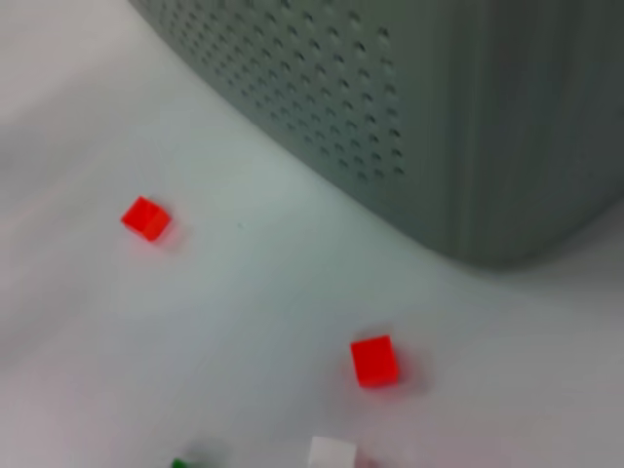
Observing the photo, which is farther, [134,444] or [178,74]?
[178,74]

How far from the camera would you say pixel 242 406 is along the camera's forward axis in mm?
242

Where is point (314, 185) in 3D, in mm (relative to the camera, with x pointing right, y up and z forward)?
(-2, 25, 288)

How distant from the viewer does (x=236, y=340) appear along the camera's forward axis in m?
0.257

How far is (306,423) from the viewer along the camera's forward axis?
233mm

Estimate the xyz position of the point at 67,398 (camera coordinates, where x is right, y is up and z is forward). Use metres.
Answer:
(-0.109, -0.070, 0.260)

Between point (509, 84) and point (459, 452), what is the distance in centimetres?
13.9

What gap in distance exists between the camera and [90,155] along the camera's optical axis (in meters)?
0.325

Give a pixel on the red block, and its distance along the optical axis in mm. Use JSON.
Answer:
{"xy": [374, 360], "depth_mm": 227}

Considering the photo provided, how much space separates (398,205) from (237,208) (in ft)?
0.296

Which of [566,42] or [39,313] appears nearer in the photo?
[566,42]

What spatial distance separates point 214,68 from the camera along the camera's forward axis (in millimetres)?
280

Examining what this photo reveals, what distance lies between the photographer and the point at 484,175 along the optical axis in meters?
0.175

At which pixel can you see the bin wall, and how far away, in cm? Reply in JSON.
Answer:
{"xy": [468, 127], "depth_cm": 15.7}

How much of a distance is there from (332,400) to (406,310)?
0.048m

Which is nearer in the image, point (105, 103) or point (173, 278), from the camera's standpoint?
point (173, 278)

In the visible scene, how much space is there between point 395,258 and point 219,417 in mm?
100

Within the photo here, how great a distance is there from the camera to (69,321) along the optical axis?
27.9cm

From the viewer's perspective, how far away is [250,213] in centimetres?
28.8
